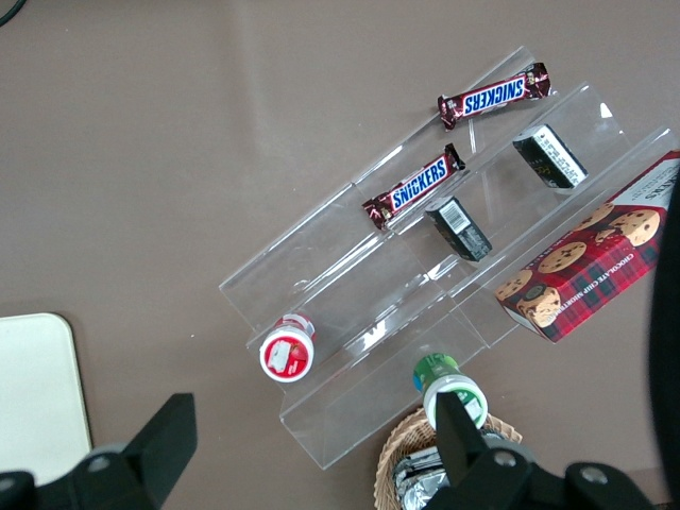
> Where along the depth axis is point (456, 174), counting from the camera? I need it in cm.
50.4 centimeters
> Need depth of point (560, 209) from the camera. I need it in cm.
51.5 centimeters
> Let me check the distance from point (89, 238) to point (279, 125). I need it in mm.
303 millimeters
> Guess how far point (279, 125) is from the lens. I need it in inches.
22.6 inches
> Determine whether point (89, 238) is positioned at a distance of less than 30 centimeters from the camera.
no
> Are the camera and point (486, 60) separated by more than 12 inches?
yes
